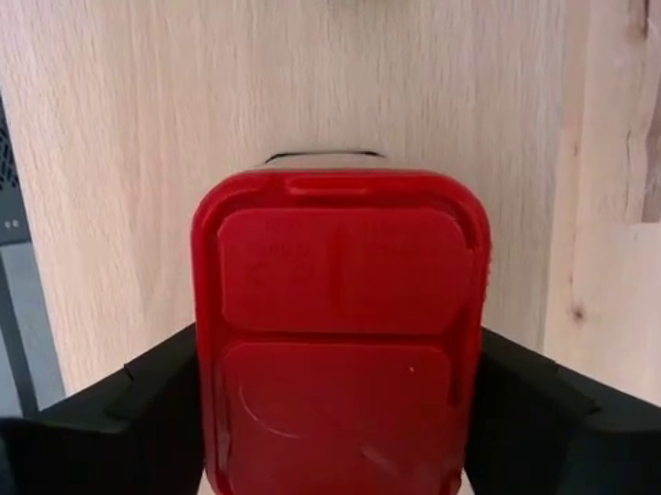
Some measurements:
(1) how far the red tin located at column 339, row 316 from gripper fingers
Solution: 3.8 cm
